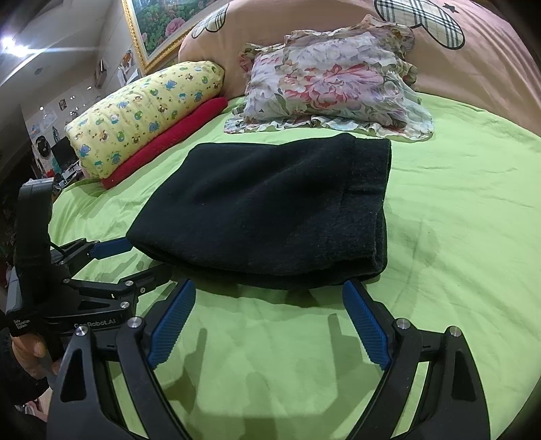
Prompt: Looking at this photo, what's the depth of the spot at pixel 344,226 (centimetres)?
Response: 12.4 centimeters

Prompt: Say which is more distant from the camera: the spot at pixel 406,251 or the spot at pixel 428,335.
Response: The spot at pixel 406,251

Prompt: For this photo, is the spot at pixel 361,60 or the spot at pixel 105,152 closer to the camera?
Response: The spot at pixel 361,60

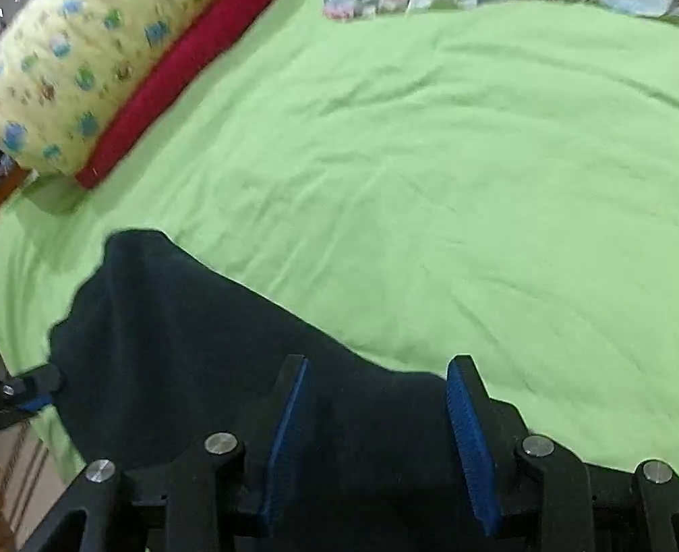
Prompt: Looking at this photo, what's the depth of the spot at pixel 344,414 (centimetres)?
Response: 14.3 centimeters

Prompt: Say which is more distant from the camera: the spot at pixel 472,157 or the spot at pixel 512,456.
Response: The spot at pixel 472,157

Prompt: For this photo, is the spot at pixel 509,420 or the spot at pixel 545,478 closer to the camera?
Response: The spot at pixel 545,478

